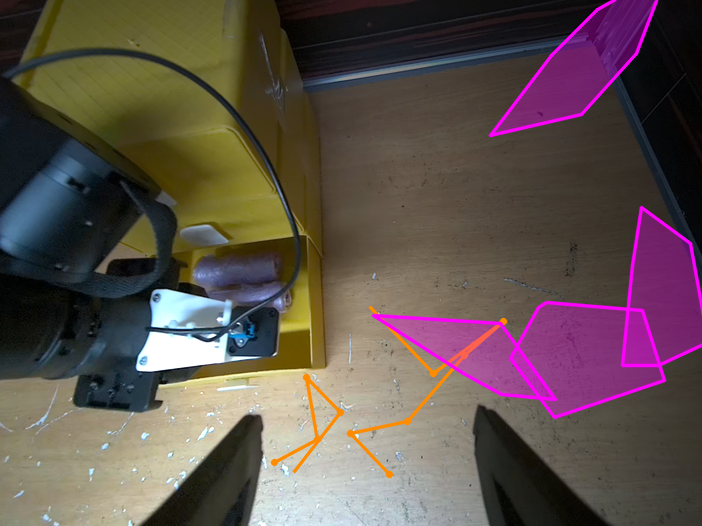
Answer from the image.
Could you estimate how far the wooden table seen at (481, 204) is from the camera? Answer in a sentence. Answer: The camera sees the wooden table seen at (481, 204) at a depth of 381 mm.
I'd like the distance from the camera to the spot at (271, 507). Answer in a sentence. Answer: The z-distance from the camera to the spot at (271, 507) is 312 mm.
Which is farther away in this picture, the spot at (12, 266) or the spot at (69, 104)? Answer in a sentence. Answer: Looking at the spot at (12, 266) and the spot at (69, 104), the one further back is the spot at (69, 104).
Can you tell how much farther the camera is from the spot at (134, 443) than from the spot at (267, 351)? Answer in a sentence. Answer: Subtracting the depth of the spot at (267, 351) from that of the spot at (134, 443) gives 151 mm.
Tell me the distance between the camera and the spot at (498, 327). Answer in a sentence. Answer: The estimated depth of the spot at (498, 327) from the camera is 330 mm.
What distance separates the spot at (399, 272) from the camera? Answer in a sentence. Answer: The camera sees the spot at (399, 272) at a depth of 370 mm.
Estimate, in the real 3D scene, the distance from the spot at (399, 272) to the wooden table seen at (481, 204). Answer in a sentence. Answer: A string stretched from the spot at (399, 272) to the wooden table seen at (481, 204) would measure 138 mm.
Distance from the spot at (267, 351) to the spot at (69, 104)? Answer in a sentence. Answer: Measured in 3D, the distance from the spot at (69, 104) to the spot at (267, 351) is 216 mm.
